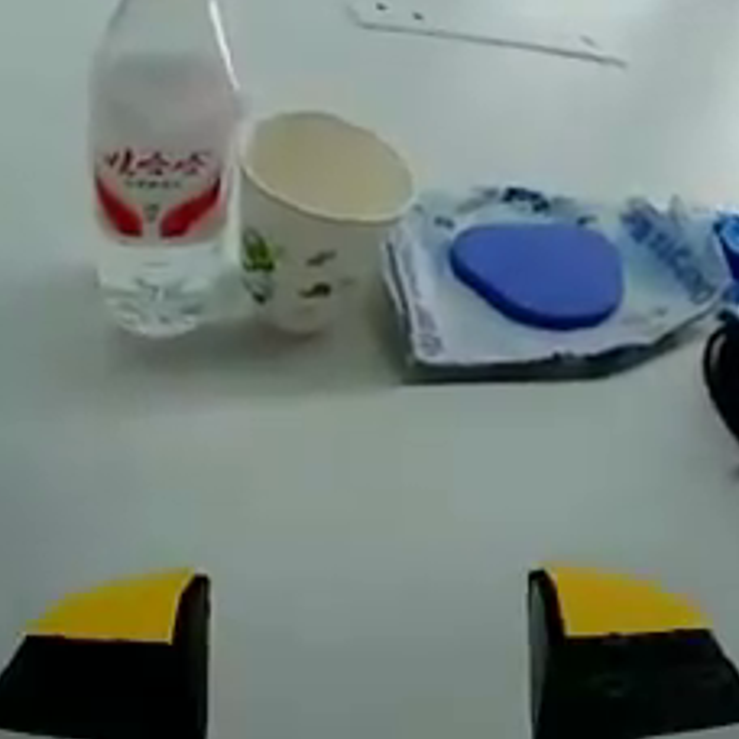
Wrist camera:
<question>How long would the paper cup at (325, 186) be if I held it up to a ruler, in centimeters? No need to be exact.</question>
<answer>Somewhere around 9cm.</answer>
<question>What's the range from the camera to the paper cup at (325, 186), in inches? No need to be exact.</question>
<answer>Maybe 12in.</answer>
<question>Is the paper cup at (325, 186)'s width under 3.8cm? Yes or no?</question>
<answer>No</answer>
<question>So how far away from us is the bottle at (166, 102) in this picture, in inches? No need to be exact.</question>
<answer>Roughly 8in.</answer>
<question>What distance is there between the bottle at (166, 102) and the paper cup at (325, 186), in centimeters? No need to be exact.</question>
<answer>Somewhere around 11cm.</answer>
